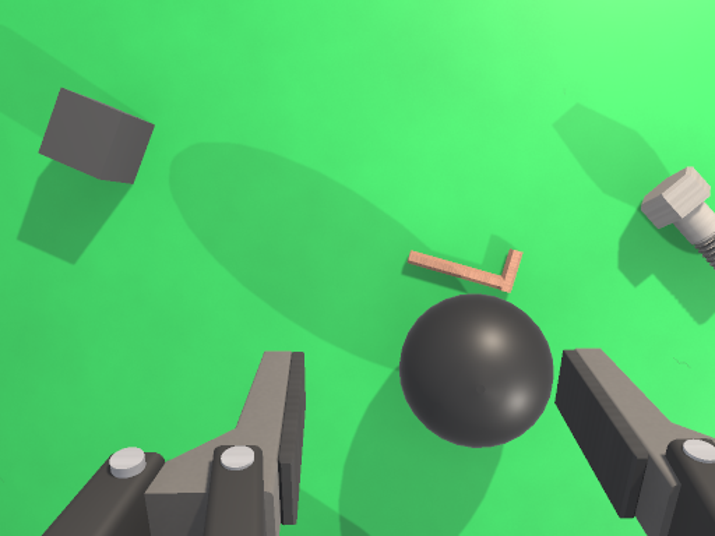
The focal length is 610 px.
The range from the camera to the bolt near (684,210) is 26.2 cm.
Relative to the ball near (476,370), the block near (95,138) is further back by 4.7 cm.
In this image, the depth of the hex key near (472,272) is roughly 29.4 cm.
From the viewpoint of this photo, point (123,337) is 32.4 cm away.
The bolt near (684,210) and the block near (95,138) are 26.6 cm apart.
From the look of it, point (394,140) is 30.0 cm from the camera.
The distance from the camera to point (372,102) is 30.0 cm.
